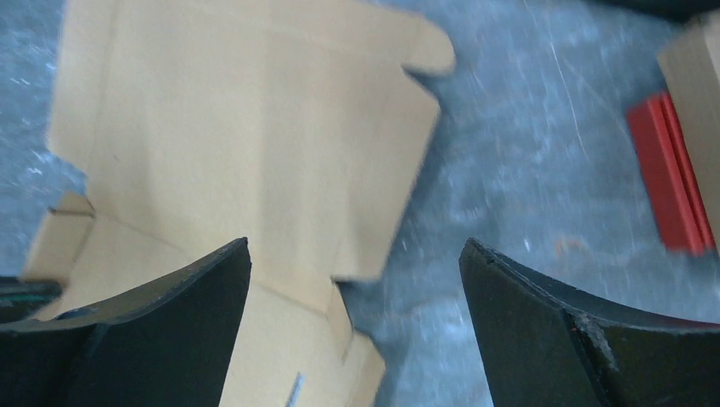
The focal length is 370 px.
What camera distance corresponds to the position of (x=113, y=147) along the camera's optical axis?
0.24 metres

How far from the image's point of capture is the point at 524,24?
224mm

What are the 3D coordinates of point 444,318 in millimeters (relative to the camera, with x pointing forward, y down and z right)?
(224, 70, 53)

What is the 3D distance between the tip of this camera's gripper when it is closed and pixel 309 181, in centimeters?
7.4

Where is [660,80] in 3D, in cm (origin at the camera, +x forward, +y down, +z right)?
(20.8, -7.1, 17.3)

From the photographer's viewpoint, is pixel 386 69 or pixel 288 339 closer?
pixel 386 69

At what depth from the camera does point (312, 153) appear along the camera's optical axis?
20.7cm

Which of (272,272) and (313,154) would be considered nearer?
(313,154)

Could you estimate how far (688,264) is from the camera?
0.20m

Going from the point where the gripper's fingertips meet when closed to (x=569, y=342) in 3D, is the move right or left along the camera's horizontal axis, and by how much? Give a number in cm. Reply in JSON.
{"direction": "right", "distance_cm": 4.4}

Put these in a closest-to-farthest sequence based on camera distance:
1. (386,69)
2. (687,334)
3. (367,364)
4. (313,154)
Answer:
(687,334), (386,69), (313,154), (367,364)

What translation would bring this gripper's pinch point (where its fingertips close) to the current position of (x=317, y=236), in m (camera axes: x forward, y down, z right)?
(0.070, 0.003, -0.022)

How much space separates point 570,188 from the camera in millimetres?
214

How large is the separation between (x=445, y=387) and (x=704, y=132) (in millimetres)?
187

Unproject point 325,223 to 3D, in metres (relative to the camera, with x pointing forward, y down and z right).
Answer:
(0.215, 0.011, -0.019)

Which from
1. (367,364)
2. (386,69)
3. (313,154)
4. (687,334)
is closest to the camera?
(687,334)

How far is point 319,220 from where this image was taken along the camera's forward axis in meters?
0.22

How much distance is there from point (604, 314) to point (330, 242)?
0.521 feet

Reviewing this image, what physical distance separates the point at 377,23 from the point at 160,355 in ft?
0.55

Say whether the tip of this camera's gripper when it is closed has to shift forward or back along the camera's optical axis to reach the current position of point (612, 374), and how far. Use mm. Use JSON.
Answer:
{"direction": "back", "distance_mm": 89}

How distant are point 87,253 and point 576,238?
1.107 feet

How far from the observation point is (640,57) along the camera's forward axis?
8.29 inches

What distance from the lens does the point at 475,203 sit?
0.22 meters

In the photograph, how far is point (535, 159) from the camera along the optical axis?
0.717ft

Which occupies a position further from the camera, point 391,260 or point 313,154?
point 391,260

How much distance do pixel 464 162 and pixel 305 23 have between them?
4.78 inches
